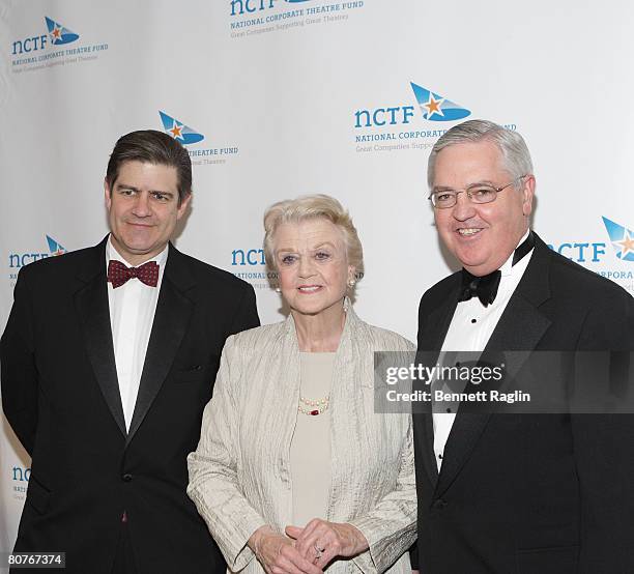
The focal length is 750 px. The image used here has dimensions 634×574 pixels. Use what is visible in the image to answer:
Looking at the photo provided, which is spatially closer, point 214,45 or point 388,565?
point 388,565

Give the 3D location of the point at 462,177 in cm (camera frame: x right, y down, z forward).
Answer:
(41, -31, 210)

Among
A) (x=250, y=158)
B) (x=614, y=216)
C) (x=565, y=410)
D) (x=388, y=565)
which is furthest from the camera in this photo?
(x=250, y=158)

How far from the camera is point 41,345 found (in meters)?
2.71

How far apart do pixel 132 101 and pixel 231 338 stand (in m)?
1.87

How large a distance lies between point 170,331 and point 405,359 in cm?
84

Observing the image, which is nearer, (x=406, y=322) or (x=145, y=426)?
(x=145, y=426)

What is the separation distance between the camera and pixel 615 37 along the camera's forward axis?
2.89m

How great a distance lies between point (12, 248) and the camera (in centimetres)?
426

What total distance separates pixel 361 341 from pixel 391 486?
47 cm

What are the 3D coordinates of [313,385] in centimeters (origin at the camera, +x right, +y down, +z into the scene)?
(-1, 32, 244)

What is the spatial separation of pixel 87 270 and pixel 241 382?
76 centimetres

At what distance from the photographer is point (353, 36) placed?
337 centimetres

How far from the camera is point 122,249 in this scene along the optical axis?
2.78 metres

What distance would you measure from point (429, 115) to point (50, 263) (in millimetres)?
1686

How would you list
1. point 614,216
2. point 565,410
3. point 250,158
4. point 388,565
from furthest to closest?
1. point 250,158
2. point 614,216
3. point 388,565
4. point 565,410

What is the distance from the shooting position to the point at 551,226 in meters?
3.05

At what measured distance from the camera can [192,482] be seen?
242 cm

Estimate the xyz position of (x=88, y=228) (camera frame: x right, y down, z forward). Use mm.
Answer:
(-1230, -315, 4023)

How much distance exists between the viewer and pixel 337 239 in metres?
2.45

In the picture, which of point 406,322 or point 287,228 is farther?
point 406,322

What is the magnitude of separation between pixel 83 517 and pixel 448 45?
7.76ft

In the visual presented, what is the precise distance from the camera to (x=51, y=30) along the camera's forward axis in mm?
4117
